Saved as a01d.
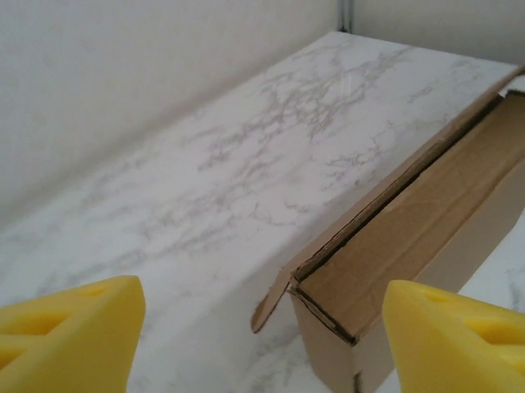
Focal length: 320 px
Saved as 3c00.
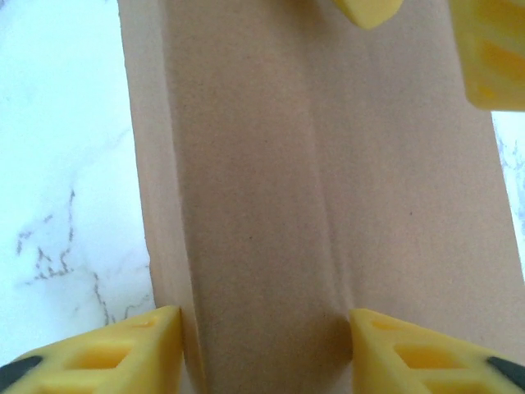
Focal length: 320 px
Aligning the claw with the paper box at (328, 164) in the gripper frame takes 2 cm right and 4 cm up.
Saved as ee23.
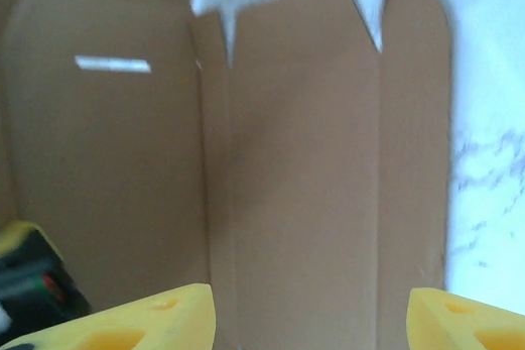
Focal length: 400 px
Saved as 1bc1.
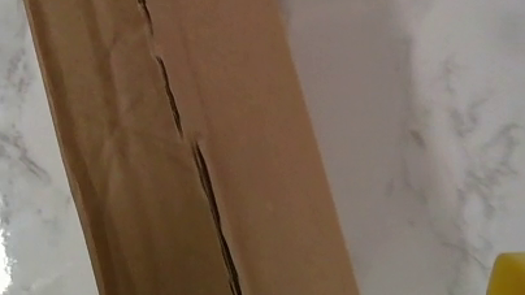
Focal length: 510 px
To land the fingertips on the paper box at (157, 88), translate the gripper 2 cm left, 1 cm up and 5 cm forward.
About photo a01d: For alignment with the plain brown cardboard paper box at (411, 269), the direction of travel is right.
